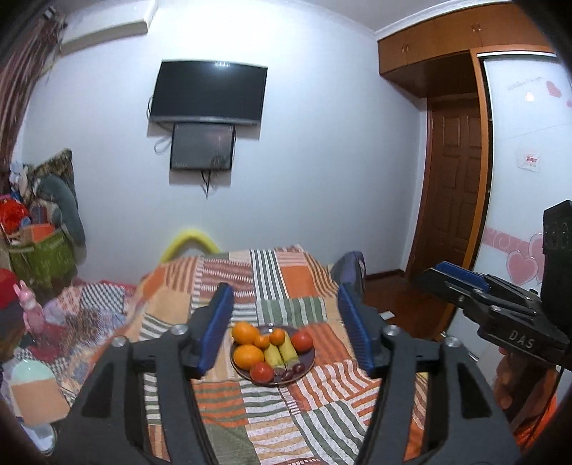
### How far from the camera would you say the surface at (450, 123) is? Tell me briefly.
4.9 feet.

### The surface at (432, 92) is how far from the camera? Tell me briefly.
About 4.9 feet.

### Depth estimate for the surface at (370, 237), please. Tell me briefly.
Around 6.4 feet.

